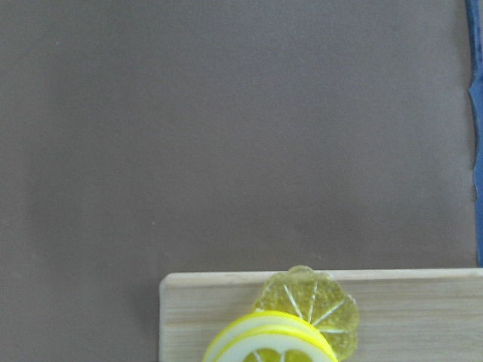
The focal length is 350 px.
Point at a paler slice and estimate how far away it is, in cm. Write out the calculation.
Location: (309, 302)
Endpoints: (267, 280), (357, 331)
Size in the image = √((357 − 267)² + (331 − 280)²) = 103 px
Real size ≈ 4.6 cm
Depth = focal length × real size / size in the image = 350 × 4.6 / 103 = 15.6 cm
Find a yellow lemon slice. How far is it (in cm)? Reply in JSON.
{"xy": [268, 344], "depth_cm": 13.0}
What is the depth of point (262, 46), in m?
0.186
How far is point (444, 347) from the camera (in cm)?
15.9
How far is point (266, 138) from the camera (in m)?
0.182
